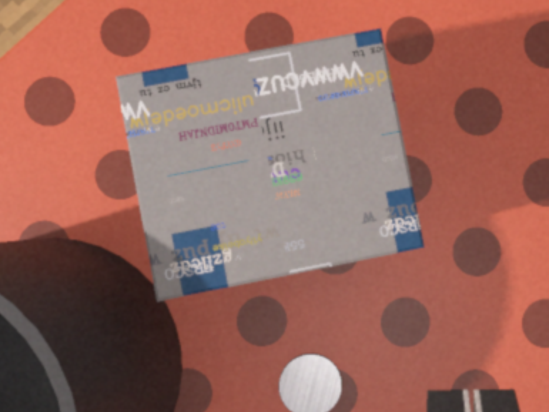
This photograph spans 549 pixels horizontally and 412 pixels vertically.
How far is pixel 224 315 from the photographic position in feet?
0.822

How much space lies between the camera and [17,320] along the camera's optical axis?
0.164m

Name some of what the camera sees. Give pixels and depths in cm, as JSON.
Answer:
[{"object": "coin", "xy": [310, 385], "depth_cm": 24.5}, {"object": "box", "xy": [268, 163], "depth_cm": 18.3}]

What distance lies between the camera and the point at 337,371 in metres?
0.244

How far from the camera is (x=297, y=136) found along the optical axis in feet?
0.598

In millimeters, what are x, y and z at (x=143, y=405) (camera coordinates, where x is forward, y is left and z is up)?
(207, 34, -53)

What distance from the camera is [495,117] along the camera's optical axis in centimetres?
24.1

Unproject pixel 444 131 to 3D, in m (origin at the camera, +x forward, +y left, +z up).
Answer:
(0.243, -0.057, 0.025)

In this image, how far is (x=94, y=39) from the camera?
256mm

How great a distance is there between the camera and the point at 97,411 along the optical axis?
17.3 cm

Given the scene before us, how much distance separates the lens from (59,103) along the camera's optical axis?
25.7 centimetres

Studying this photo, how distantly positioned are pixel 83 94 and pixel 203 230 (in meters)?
0.095
